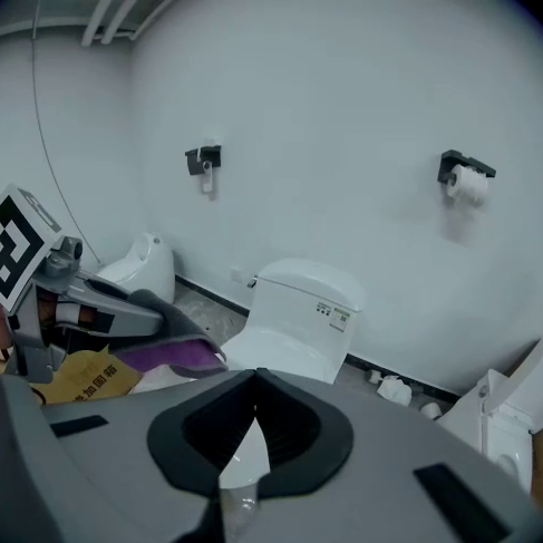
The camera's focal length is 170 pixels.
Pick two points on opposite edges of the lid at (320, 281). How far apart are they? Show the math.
Actual size ≈ 33.7 cm
Endpoints: (269, 264), (365, 297)
Size in the image = √((365 − 269)² + (297 − 264)²) = 102 px
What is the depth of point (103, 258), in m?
1.24
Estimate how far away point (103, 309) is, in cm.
11.3
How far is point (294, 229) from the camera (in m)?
0.73
